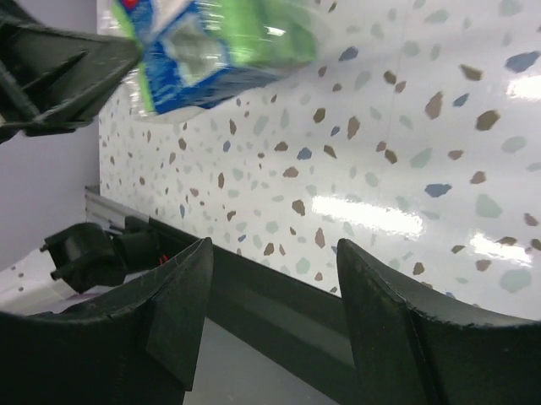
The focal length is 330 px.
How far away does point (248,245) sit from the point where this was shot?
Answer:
41.6 centimeters
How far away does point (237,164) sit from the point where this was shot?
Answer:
41.3 centimeters
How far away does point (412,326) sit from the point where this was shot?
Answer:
6.8 centimeters
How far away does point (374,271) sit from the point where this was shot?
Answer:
10.3 centimeters
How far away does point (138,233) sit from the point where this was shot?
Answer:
51.8 centimeters
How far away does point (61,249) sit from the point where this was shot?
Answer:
42.2 centimeters
